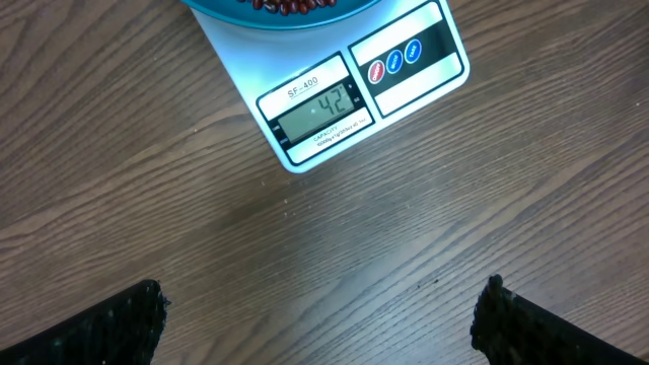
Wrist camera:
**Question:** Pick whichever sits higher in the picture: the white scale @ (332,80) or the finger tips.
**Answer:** the white scale @ (332,80)

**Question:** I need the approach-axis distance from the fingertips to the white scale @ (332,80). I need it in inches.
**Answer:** 6.6

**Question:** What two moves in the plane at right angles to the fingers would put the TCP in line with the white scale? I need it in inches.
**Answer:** right 0.2, up 1.4

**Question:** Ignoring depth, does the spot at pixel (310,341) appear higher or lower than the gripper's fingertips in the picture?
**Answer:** lower

